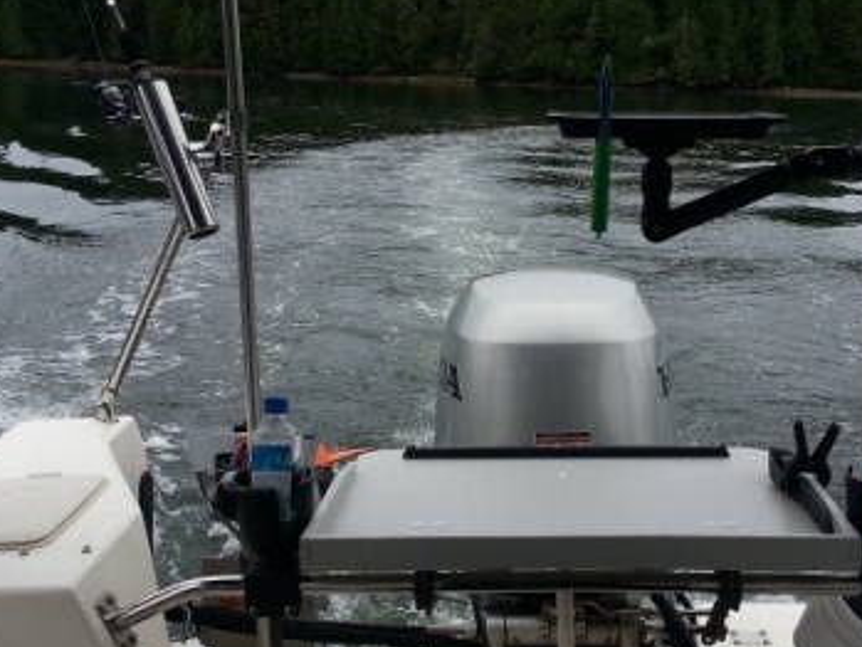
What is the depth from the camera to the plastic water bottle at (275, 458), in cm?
174.3
